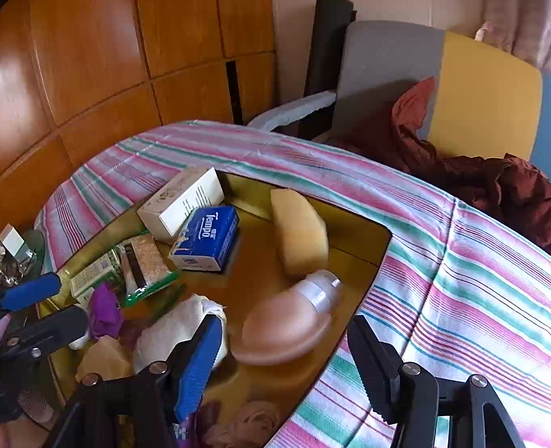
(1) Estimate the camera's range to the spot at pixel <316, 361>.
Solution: 7 in
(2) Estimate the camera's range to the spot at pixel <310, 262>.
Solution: 8 in
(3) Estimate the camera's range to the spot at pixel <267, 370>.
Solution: 7 in
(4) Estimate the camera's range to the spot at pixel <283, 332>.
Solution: 6 in
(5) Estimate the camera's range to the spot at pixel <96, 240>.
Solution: 9 in
